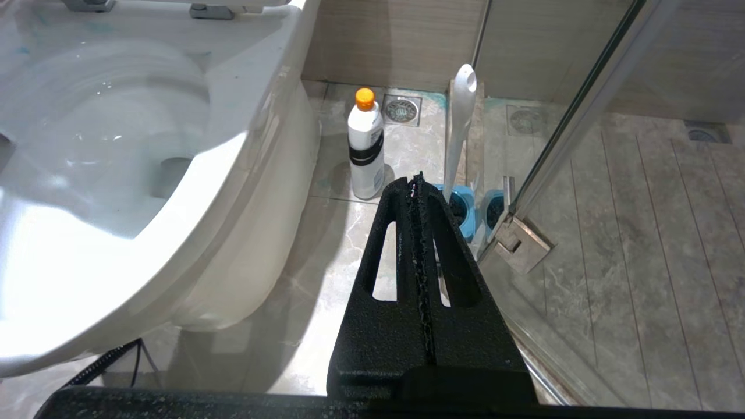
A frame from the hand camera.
**Question:** What depth would a depth sensor at the camera report for the small white cleaner bottle?
a: 64.3 cm
b: 116.1 cm
c: 35.6 cm
d: 209.7 cm
**Answer:** a

**Question:** Before the grasp: does the small white cleaner bottle fit within a 10 cm grip aperture?
a: No
b: Yes
**Answer:** b

